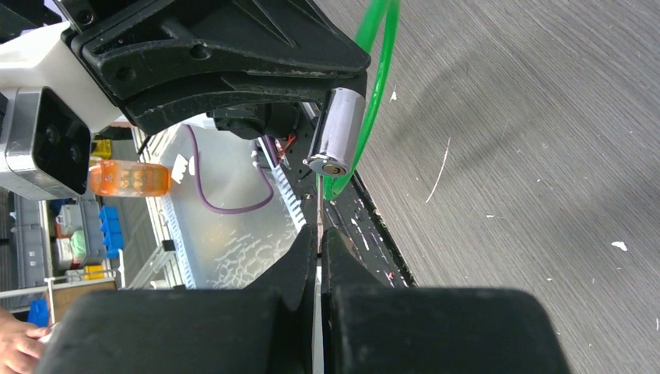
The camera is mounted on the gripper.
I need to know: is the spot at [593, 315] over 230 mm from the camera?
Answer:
Yes.
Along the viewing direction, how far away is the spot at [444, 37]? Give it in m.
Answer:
About 0.395 m.
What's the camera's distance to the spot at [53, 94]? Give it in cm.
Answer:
About 14.7 cm.
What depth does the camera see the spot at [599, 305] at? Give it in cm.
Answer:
About 29.3 cm.
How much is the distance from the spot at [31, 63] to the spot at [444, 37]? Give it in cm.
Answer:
About 38.9 cm.
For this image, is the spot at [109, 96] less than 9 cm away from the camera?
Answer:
No.
